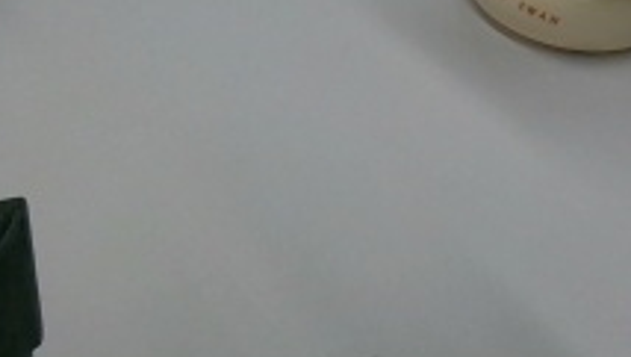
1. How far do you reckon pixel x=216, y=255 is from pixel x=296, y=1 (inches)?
5.6
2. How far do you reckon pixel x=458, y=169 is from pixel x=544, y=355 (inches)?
2.9
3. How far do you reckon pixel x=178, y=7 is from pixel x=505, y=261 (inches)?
7.2
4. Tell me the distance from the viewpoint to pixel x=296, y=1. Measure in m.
0.301
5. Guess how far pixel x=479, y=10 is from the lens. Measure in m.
0.302
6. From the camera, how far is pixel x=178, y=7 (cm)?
29.5
